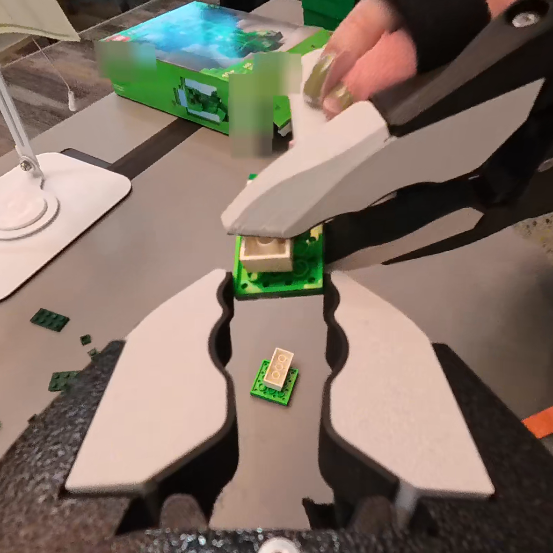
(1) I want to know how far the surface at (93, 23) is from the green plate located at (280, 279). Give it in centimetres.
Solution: Close to 346.0cm.
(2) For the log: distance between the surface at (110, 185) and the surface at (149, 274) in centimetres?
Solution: The distance is about 16.2cm.
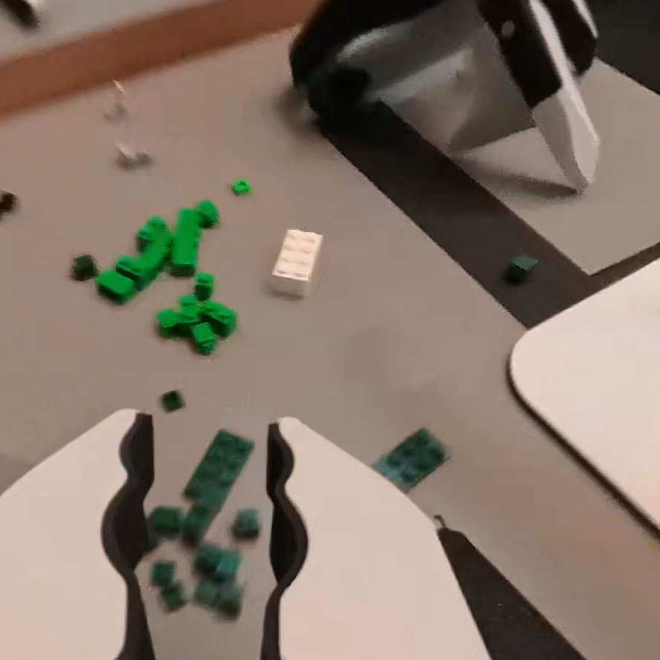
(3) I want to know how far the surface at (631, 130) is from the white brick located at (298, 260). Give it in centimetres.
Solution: Close to 22.3cm.
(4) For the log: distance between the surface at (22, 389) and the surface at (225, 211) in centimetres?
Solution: The distance is about 14.4cm.
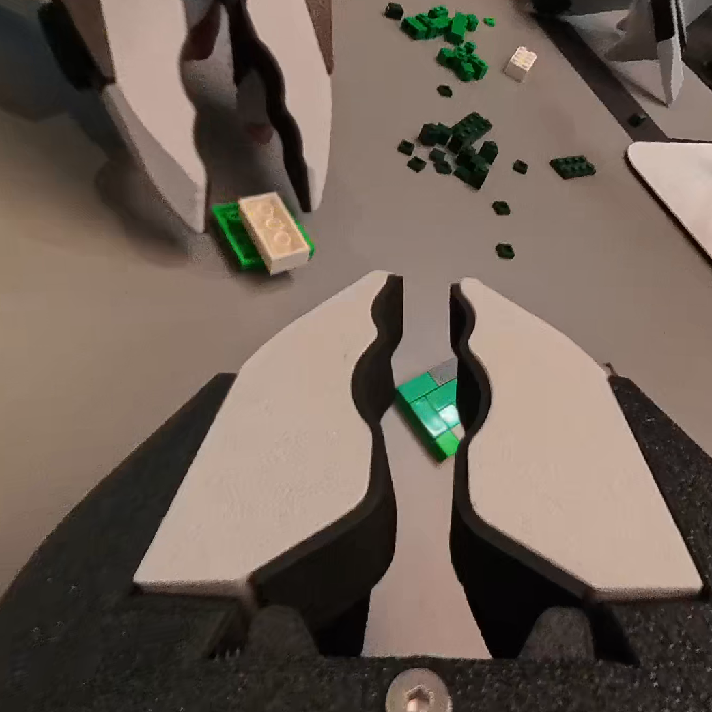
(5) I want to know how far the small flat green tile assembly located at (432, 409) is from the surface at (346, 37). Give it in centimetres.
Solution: Close to 27.5cm.
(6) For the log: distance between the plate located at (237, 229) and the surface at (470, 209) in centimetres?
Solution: The distance is about 12.7cm.
